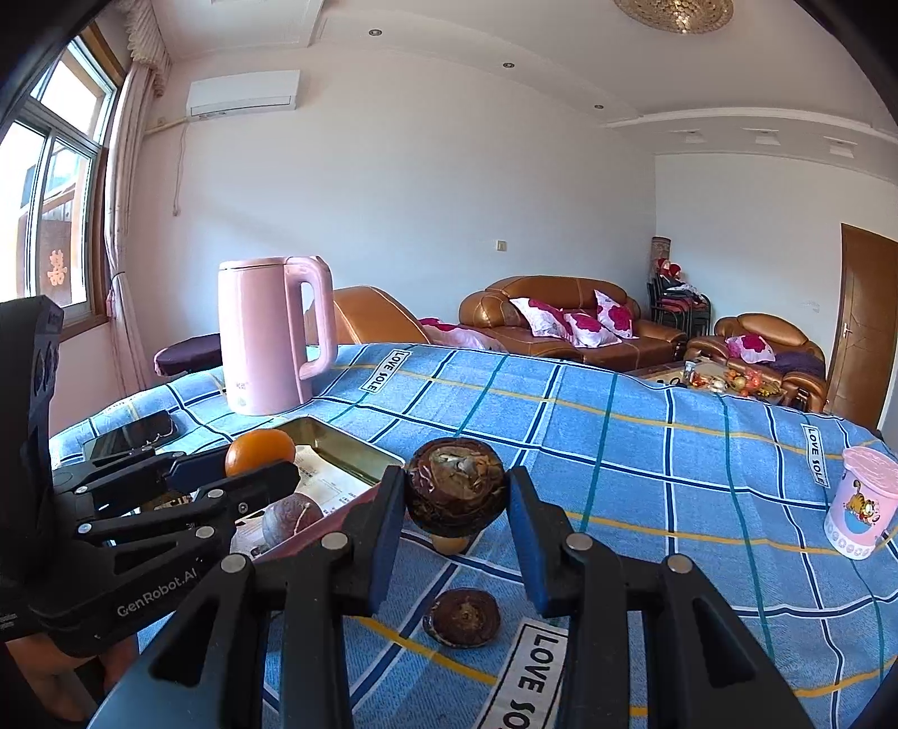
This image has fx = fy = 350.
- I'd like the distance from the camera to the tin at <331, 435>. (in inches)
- about 12.3 inches
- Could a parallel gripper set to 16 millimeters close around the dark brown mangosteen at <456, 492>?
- no
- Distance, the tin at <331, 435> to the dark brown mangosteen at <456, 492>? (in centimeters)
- about 23.6 centimeters
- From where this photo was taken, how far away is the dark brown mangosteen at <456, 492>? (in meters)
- about 0.108 meters
